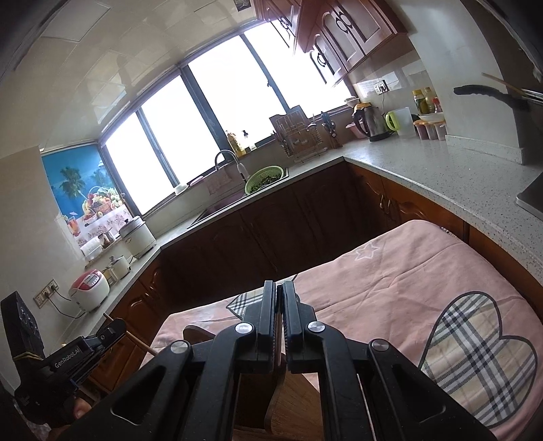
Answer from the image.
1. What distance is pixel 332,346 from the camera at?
~0.07 metres
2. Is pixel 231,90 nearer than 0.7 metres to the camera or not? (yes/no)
no
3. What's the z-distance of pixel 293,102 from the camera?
~1.51 metres
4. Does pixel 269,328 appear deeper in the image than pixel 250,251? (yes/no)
no
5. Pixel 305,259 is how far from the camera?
~1.29 metres
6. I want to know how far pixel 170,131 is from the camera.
~1.61 metres
